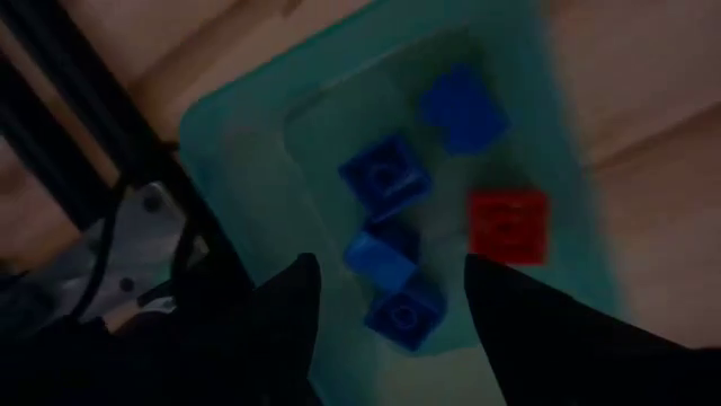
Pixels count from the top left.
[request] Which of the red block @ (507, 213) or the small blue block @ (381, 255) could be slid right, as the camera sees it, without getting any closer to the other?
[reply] The red block
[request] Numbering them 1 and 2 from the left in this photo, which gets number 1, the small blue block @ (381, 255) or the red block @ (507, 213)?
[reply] The small blue block
